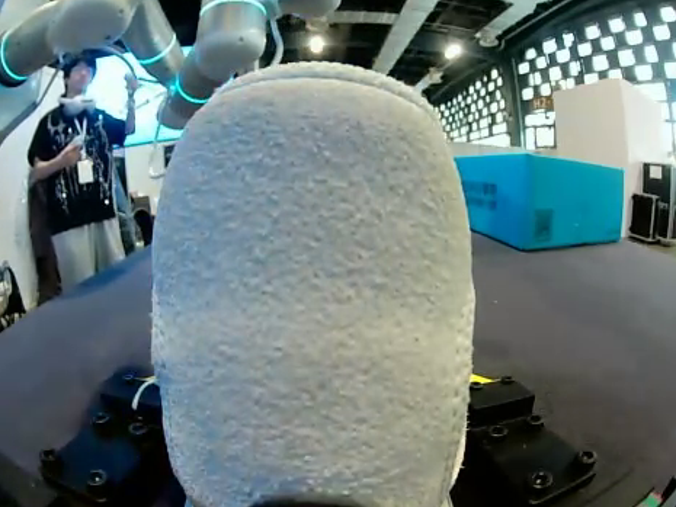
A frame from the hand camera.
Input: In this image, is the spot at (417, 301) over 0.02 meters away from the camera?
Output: yep
